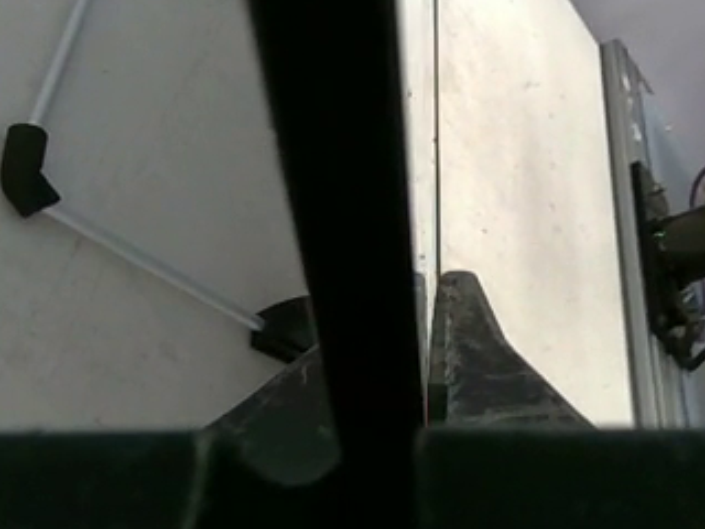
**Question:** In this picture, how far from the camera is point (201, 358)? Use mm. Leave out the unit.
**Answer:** 280

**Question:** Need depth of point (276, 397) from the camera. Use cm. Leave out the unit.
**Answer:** 9.3

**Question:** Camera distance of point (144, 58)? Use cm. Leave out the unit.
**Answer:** 30.2

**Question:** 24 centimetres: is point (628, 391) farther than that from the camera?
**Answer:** Yes

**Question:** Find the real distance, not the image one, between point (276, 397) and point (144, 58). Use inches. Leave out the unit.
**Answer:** 9.2

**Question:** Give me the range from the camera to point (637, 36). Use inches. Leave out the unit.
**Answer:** 35.7

